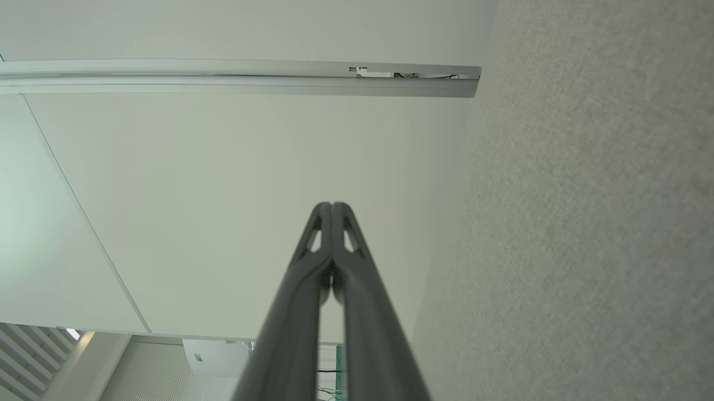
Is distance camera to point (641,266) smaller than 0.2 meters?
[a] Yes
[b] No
[a]
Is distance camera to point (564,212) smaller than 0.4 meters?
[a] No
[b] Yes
[b]
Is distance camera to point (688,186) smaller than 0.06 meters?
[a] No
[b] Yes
[a]
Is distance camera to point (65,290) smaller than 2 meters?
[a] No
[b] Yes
[b]
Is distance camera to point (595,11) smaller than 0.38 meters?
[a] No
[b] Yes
[b]
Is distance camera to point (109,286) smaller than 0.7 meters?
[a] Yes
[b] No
[b]
